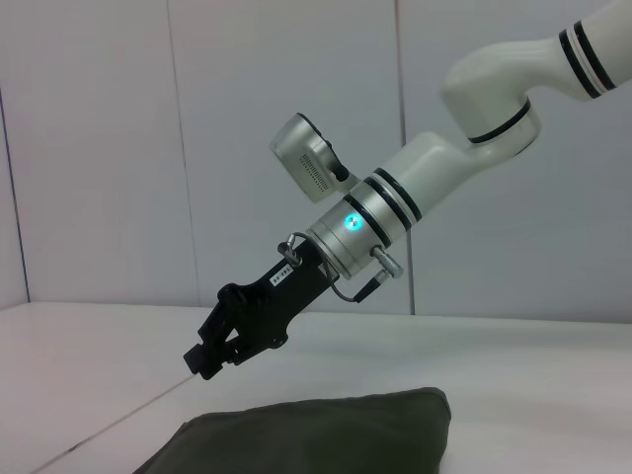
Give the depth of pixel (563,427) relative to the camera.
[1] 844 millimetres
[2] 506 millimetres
2

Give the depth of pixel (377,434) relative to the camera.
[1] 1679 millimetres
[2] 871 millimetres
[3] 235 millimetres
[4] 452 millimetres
4

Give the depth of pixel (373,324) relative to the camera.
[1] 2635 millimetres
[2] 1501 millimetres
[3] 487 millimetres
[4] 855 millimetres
4

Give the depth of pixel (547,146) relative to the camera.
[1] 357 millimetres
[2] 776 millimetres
2

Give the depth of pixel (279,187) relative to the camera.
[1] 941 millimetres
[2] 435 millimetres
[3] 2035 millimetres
1

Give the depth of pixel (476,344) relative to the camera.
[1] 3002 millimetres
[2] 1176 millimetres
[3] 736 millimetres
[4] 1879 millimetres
3

